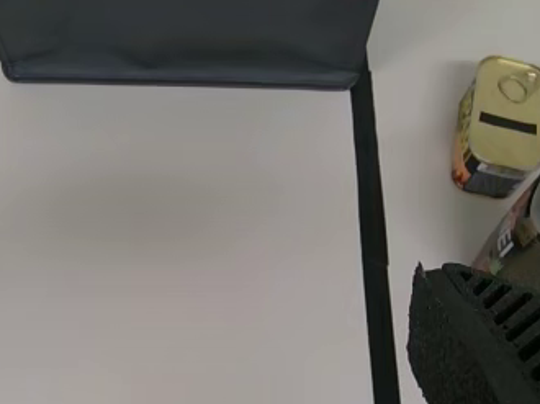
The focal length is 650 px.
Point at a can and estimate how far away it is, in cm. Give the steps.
Position in the image: (503, 112)
Edges: (493, 197), (510, 59)
Size in the image = √((510 - 493)² + (197 - 59)²) = 139 px
Real size ≈ 11.0 cm
Distance = focal length × real size / size in the image = 650 × 11.0 / 139 = 51.4 cm
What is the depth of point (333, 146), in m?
0.521
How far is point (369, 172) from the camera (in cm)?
51.1
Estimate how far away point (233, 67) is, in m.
0.529
